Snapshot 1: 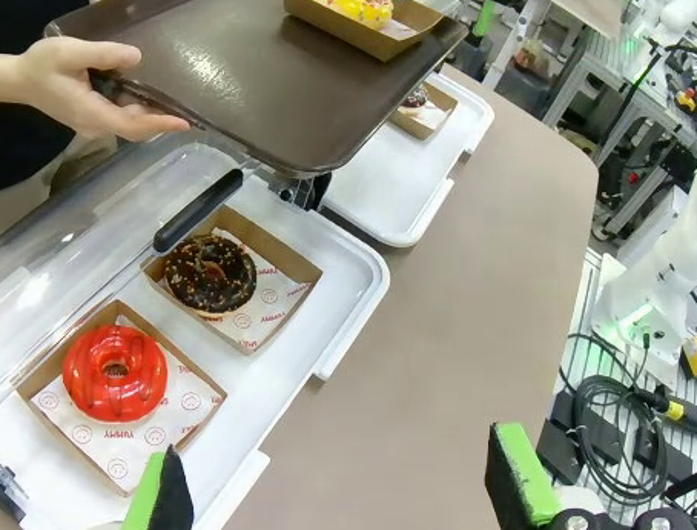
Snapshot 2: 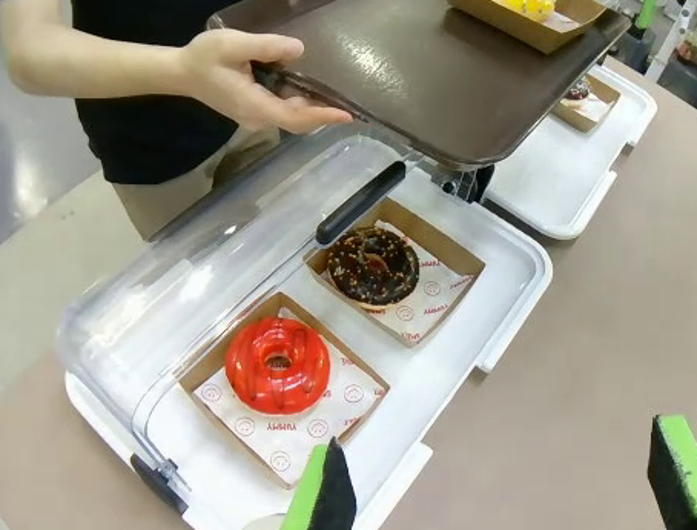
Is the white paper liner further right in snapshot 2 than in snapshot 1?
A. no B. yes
B.
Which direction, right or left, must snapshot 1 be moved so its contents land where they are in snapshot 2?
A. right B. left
A.
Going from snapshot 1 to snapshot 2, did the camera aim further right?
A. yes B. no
B.
